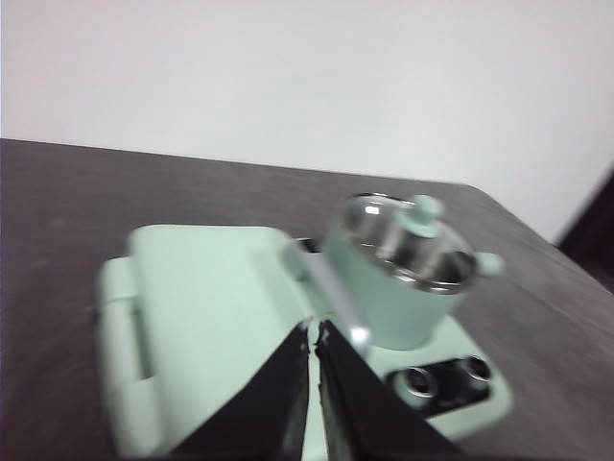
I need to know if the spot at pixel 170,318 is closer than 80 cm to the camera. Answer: yes
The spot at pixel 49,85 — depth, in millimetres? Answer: Depth: 593 mm.
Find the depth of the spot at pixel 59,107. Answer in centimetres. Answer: Roughly 61.5 cm from the viewpoint.
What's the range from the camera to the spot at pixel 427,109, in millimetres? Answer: Close to 924 mm.
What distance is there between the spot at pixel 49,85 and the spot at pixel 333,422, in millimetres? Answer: roughly 661 mm
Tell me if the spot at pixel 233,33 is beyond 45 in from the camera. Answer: no
